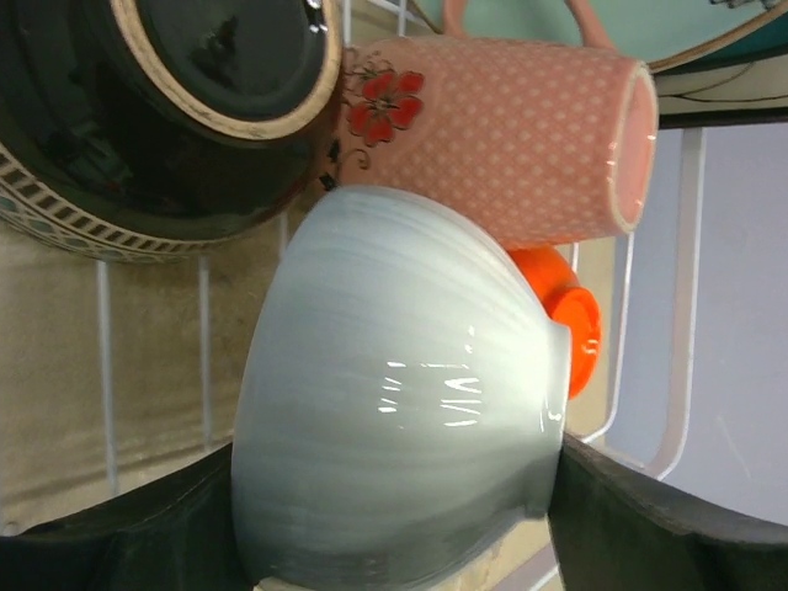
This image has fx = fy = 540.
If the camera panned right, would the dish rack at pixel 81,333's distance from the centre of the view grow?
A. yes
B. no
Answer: A. yes
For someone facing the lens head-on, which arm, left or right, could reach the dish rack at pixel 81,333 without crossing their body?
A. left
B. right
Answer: B. right
